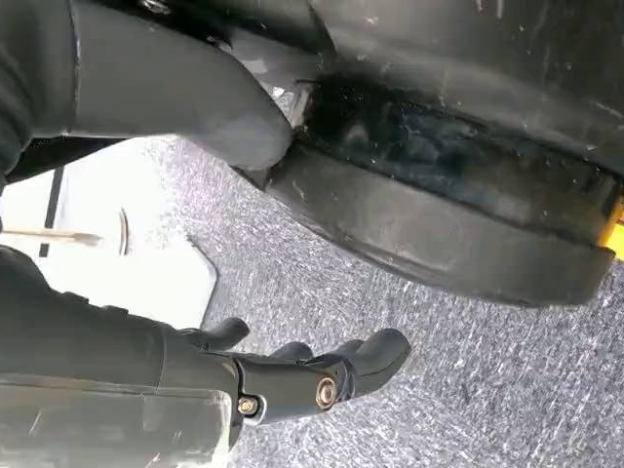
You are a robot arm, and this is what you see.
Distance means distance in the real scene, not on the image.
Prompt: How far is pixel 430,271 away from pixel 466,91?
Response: Measured point to point, pixel 430,271 and pixel 466,91 are 3.6 cm apart.

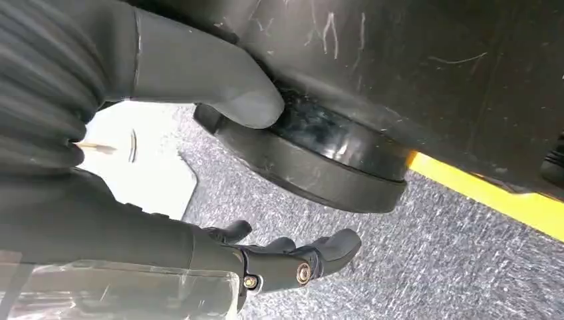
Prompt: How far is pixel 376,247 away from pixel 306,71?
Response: Measured point to point, pixel 376,247 and pixel 306,71 are 50.3 cm apart.

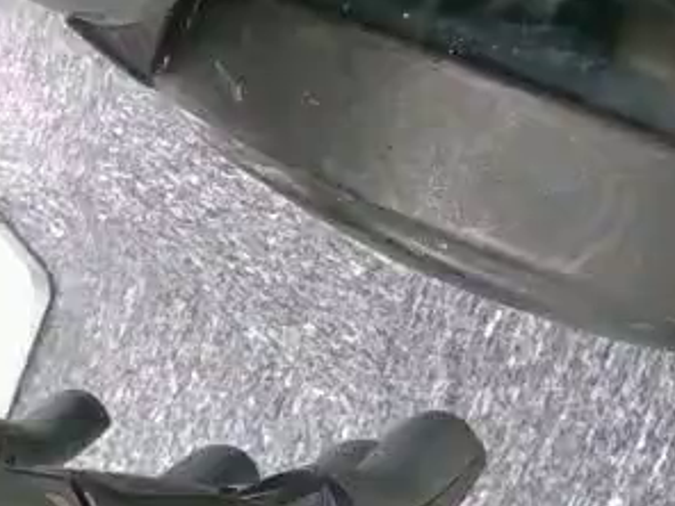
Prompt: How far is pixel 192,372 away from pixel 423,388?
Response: Measured point to point, pixel 192,372 and pixel 423,388 are 21.2 cm apart.

